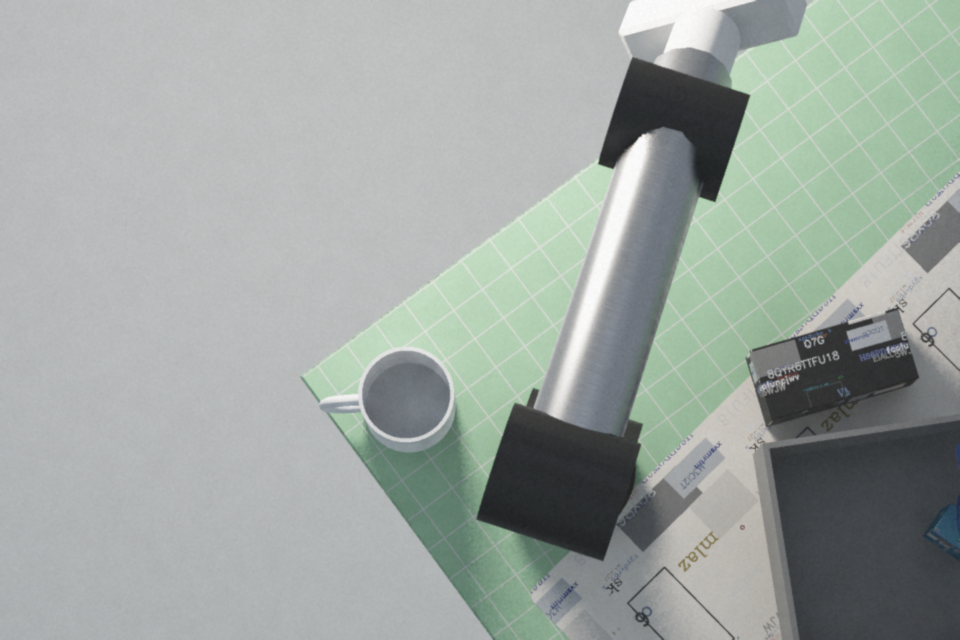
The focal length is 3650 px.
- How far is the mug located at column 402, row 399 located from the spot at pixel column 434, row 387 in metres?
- Around 0.03 m.
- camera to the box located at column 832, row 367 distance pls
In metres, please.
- Around 3.22 m.
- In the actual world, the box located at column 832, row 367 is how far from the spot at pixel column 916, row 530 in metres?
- Around 0.18 m.
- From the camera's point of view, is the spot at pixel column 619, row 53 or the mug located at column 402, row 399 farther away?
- The spot at pixel column 619, row 53.
